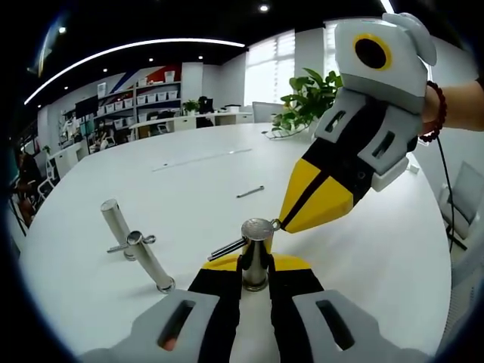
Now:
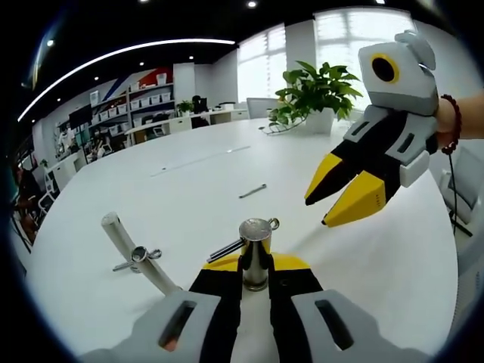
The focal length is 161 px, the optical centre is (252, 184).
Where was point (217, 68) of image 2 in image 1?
[225, 70]
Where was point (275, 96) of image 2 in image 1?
[281, 102]
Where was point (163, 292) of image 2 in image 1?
[155, 280]
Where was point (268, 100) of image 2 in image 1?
[274, 105]
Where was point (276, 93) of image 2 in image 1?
[281, 98]
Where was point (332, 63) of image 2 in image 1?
[339, 73]
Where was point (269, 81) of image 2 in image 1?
[276, 86]
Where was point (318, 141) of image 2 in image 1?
hidden
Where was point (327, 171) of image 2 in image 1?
moved
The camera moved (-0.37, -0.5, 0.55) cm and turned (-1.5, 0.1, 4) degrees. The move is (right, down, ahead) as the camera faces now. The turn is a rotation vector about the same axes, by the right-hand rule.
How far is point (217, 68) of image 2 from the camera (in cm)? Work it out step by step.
In image 1: (225, 70)
Lens distortion: too large to triangulate
Depth ≈ 435.1 cm
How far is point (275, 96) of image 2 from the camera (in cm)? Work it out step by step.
In image 1: (281, 102)
Lens distortion: too large to triangulate
Depth ≈ 304.6 cm
